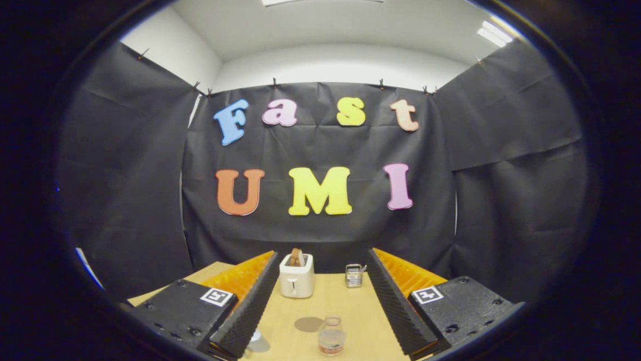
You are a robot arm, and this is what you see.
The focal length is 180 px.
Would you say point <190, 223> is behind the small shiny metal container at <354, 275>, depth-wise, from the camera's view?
Yep.
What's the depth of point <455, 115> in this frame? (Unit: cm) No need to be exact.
It's roughly 94 centimetres from the lens.
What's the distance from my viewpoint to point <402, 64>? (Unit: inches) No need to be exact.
It's 50 inches away.
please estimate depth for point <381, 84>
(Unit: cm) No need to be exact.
It's roughly 118 centimetres from the lens.
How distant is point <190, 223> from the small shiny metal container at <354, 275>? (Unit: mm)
~1037 millimetres
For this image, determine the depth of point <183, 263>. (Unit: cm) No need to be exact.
It's about 79 centimetres away.
